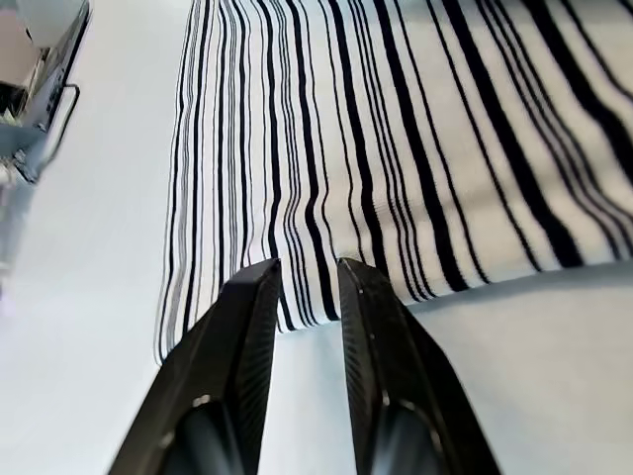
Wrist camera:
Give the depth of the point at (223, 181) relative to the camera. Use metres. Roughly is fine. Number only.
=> 0.17
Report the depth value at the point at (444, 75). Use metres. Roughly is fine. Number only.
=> 0.10
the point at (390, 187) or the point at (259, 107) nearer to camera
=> point at (390, 187)
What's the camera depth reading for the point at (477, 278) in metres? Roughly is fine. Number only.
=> 0.09
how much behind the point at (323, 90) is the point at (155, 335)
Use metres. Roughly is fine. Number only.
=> 0.04
